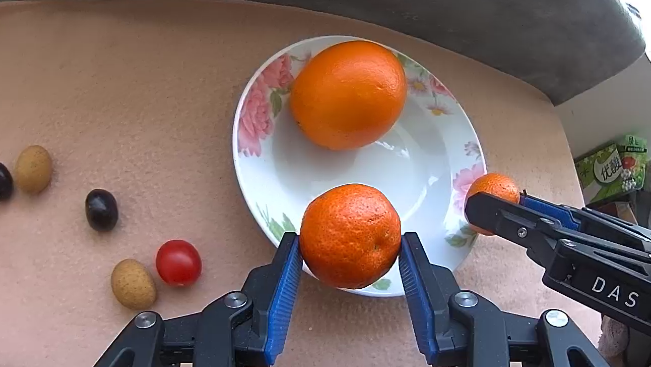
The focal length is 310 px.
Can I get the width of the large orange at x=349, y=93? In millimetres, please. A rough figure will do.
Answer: 70
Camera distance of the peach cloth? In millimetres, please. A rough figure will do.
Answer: 166
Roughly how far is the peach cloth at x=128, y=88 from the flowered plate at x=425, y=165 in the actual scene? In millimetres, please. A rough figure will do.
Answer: 222
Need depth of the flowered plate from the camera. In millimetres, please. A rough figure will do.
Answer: 231
